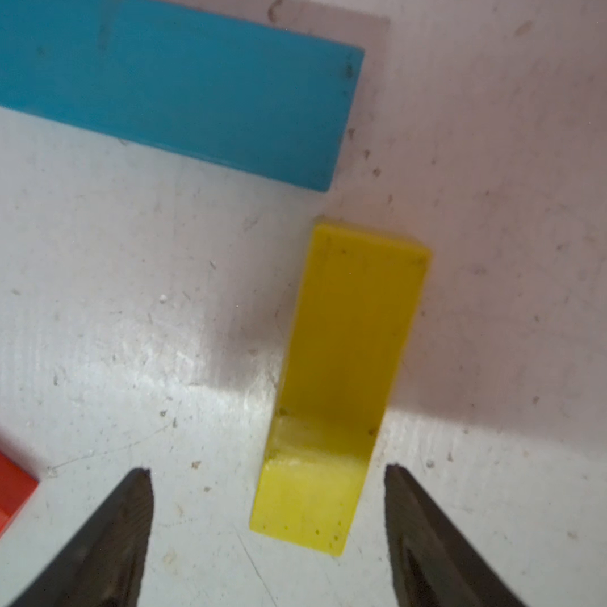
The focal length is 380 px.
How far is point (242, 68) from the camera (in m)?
0.085
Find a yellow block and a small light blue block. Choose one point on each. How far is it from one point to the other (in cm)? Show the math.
Yellow block: pixel (364, 275), depth: about 9.3 cm
Small light blue block: pixel (235, 93), depth: about 8.7 cm
Gap in the image plane: about 4.9 cm
Depth gap = 9.3 - 8.7 = 0.6 cm
Distance = sqrt(gap in the image plane^2 + depth gap^2) = sqrt(4.9^2 + 0.6^2) = 4.9 cm
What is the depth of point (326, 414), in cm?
10.5
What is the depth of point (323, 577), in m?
0.137
